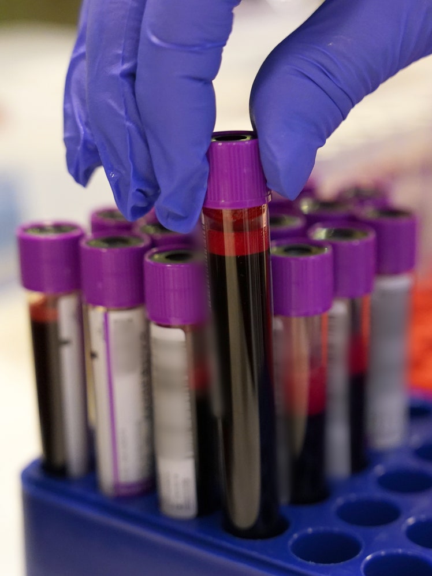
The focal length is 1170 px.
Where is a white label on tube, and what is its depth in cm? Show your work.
Pixel: (172, 422)
Edge pixels: (166, 329), (181, 517)
Size in the image = √((181 − 166)² + (517 − 329)²) = 189 px
Actual size ≈ 4.5 cm
Distance = focal length × actual size / size in the image = 1170 × 4.5 / 189 = 27.9 cm
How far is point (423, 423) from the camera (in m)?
0.332
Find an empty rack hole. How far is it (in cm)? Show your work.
Pixel: (325, 546)
Edge pixels: (290, 545), (361, 547)
Size in the image = √((361 − 290)² + (547 − 545)²) = 71 px
Actual size ≈ 1.7 cm
Distance = focal length × actual size / size in the image = 1170 × 1.7 / 71 = 28.0 cm
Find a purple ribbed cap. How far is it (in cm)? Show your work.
Pixel: (301, 277)
Edge pixels: (298, 238), (304, 315)
Size in the image = √((304 − 298)² + (315 − 238)²) = 77 px
Actual size ≈ 1.8 cm
Distance = focal length × actual size / size in the image = 1170 × 1.8 / 77 = 27.4 cm
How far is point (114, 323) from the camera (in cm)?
28.2
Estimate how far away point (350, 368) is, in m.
0.295
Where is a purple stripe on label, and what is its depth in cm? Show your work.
Pixel: (112, 398)
Edge pixels: (105, 312), (115, 489)
Size in the image = √((115 − 105)² + (489 − 312)²) = 177 px
Actual size ≈ 4.4 cm
Distance = focal length × actual size / size in the image = 1170 × 4.4 / 177 = 29.1 cm
